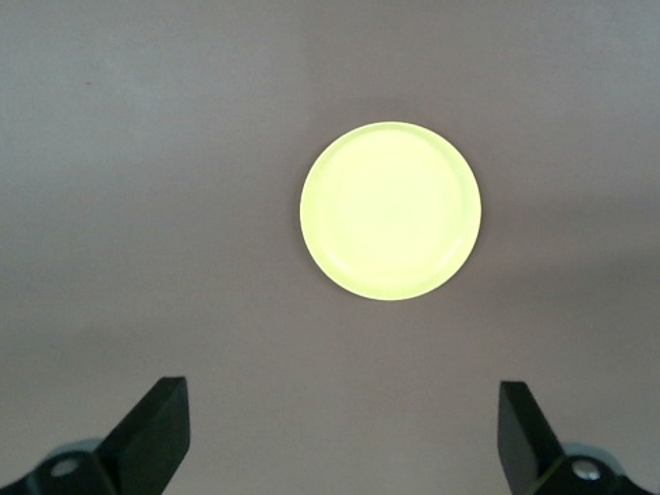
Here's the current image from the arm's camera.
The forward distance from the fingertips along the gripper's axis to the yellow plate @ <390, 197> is 38.7 centimetres.
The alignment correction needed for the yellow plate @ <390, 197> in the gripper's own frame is 2.1 centimetres to the right and 2.1 centimetres up.
